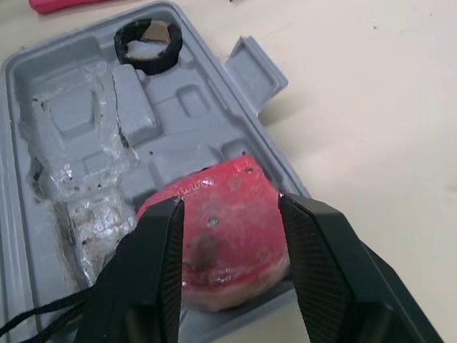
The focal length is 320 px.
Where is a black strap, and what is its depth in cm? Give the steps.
Pixel: (76, 299)
Edge pixels: (31, 310), (44, 342)
Span in the image = sqrt((44 - 31)^2 + (342 - 310)^2) = 35 px
Actual span ≈ 1.4 cm
Depth = focal length * actual span / span in the image = 320 * 1.4 / 35 = 12.8 cm
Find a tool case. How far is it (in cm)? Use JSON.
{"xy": [57, 149], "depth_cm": 18.7}
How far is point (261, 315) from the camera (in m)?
0.112
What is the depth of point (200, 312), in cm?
12.2
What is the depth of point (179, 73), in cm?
20.3
